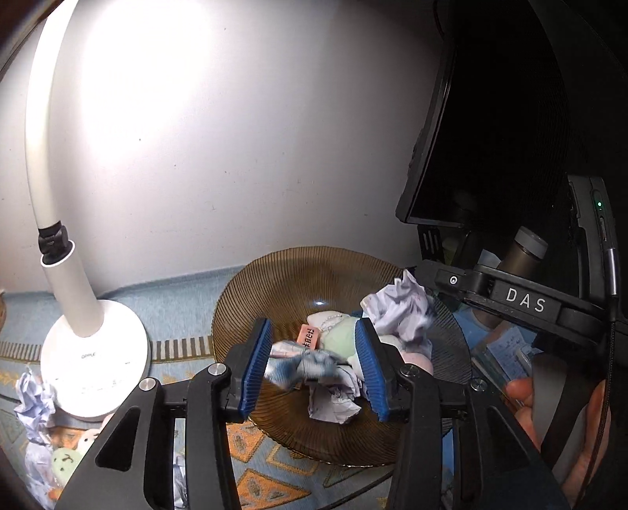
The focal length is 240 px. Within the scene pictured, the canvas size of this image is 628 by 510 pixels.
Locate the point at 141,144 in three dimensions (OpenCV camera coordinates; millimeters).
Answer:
(-171, -119, 177)

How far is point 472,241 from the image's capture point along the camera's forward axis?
30.8cm

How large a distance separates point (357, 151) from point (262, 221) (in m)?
0.152

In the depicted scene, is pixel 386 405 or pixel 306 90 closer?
pixel 386 405

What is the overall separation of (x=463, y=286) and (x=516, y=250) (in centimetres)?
32.3

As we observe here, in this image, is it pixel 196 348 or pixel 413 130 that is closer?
pixel 196 348

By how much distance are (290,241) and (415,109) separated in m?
0.270

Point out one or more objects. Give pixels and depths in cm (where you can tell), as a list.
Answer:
- green plush (338,337): 22.4 cm
- white desk lamp (90,341)
- ribbed brown bowl (314,270): 33.5 cm
- plaid fabric bow (302,367): 18.0 cm

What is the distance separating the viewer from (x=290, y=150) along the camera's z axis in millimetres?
253

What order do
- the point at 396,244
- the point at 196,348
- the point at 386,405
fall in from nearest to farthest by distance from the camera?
the point at 386,405 < the point at 196,348 < the point at 396,244

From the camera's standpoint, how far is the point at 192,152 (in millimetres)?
209

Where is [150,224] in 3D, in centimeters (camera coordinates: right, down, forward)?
(-18.4, -4.3, 23.0)

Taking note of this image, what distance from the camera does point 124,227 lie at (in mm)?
214

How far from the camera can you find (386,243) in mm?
412

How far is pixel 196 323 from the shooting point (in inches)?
10.38

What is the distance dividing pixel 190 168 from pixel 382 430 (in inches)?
12.70

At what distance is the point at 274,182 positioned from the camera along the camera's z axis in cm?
27.0

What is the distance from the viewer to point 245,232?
292 mm
